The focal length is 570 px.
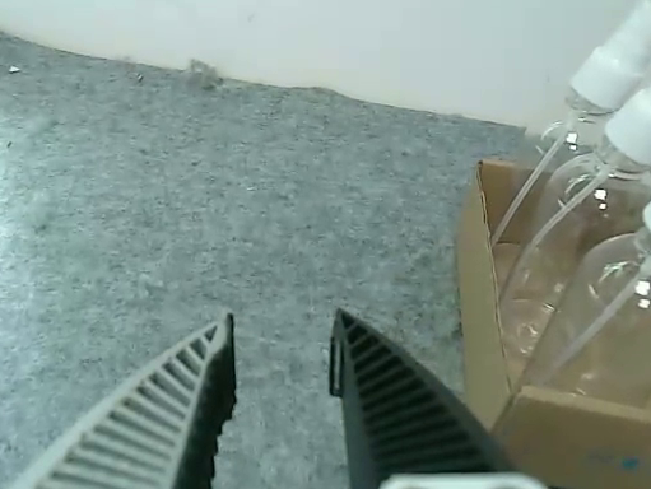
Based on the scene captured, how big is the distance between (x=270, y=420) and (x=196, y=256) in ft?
0.379

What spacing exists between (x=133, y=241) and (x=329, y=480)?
181 millimetres

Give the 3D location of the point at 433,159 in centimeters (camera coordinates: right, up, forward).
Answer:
(8.1, 6.3, 43.2)

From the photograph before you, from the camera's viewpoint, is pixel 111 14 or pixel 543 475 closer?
pixel 543 475

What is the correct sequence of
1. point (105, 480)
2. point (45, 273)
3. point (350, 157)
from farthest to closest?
1. point (350, 157)
2. point (45, 273)
3. point (105, 480)

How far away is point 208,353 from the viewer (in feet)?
0.372

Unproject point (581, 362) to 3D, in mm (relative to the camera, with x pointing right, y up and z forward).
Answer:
(92, -42, 214)

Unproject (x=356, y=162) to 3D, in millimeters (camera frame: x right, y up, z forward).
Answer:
(22, 60, 420)

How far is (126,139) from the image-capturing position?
423mm

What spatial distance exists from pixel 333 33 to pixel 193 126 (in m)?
0.142

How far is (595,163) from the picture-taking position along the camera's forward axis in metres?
0.233

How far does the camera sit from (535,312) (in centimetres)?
30.5

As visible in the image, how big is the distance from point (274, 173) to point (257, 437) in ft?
0.674

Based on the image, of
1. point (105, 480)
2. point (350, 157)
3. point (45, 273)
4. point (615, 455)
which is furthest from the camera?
point (350, 157)

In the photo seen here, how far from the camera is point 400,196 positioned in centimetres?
39.2

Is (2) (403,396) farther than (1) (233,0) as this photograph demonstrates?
No

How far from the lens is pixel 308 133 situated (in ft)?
1.471

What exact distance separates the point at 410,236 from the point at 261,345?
0.127m

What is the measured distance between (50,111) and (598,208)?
400 mm

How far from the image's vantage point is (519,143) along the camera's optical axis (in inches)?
18.32

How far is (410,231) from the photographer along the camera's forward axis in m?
0.363

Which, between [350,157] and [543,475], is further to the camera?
[350,157]

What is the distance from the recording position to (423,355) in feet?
0.938
